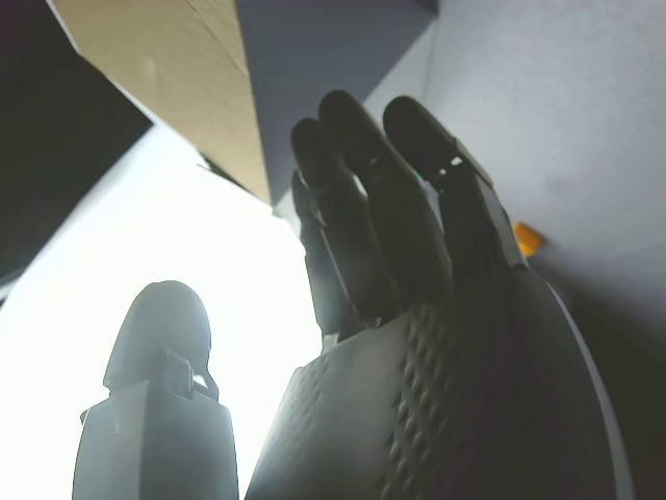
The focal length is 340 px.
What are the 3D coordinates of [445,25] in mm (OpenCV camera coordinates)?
(62, -166, 235)

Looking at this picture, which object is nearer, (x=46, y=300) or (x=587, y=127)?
(x=587, y=127)

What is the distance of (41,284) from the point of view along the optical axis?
494 mm

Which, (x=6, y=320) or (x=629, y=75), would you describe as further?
(x=6, y=320)

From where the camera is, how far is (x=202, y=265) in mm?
494

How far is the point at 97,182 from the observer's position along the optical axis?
0.51 m

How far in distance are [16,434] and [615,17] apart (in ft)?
2.51

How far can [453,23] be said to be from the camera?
9.02 inches

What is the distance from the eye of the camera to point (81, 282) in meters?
0.50

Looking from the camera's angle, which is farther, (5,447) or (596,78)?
(5,447)

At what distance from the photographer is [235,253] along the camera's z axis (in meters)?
0.49

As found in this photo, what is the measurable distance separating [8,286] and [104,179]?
0.674 ft

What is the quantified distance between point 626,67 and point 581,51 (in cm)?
2.5

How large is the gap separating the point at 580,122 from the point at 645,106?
0.04m

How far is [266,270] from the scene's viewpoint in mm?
488

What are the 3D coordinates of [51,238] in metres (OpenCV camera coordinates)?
(-0.450, -0.041, 0.499)

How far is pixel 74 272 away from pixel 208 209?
0.22 meters

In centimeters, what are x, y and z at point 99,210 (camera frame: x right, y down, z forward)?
(-38.4, -8.2, 50.9)

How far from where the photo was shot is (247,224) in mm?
500

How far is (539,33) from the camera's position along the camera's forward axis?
0.20m

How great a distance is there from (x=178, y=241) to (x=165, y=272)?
0.159ft
